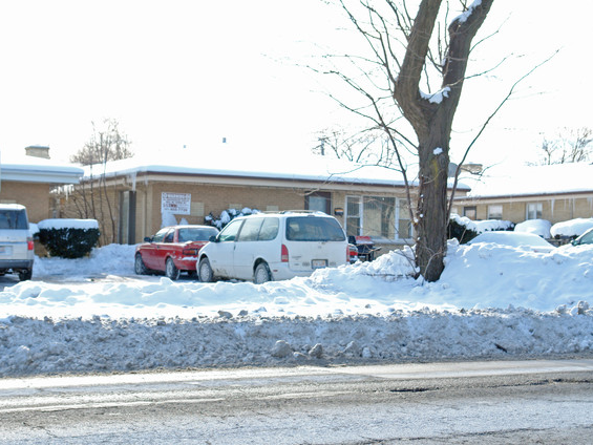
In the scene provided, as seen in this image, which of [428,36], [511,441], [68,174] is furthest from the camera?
[68,174]

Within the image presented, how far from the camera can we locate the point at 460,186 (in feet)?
108

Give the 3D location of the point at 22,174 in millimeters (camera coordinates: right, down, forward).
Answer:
(-8778, -1530, 25006)

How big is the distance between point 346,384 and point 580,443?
2.66 metres

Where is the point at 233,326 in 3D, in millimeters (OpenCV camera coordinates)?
(-823, 1364, 10244)

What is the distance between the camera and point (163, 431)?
5829 millimetres

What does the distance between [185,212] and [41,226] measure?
5.24 m

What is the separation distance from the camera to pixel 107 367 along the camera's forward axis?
866 cm

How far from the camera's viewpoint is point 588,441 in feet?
19.1

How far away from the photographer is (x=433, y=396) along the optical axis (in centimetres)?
742

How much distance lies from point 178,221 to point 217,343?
18.0 m

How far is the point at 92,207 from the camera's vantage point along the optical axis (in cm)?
3225

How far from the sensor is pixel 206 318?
1079 cm

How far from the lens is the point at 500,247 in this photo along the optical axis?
15.5 metres

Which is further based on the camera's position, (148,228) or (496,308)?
(148,228)

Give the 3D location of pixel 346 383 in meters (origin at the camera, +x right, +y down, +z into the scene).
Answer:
(0.51, 1.64, 7.98)

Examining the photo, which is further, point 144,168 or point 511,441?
point 144,168

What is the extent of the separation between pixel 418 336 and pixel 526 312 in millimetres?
2303

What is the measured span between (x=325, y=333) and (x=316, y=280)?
4686 millimetres

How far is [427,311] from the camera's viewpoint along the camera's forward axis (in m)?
11.9

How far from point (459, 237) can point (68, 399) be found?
1981cm

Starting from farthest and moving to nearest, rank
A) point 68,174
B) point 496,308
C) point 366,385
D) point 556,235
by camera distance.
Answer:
point 556,235, point 68,174, point 496,308, point 366,385

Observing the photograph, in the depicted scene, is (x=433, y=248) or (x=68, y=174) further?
(x=68, y=174)
